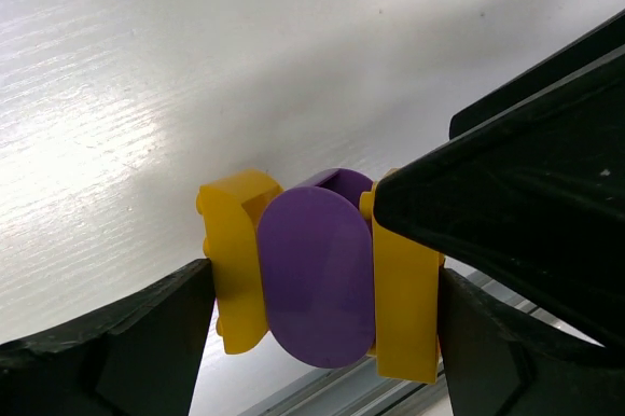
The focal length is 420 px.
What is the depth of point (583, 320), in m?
0.083
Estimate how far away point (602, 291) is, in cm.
8.2
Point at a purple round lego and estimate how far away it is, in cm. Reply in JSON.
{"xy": [313, 233], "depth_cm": 13.2}
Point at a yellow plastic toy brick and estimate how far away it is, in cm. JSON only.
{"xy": [231, 204], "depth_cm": 13.7}
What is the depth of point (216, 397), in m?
0.222
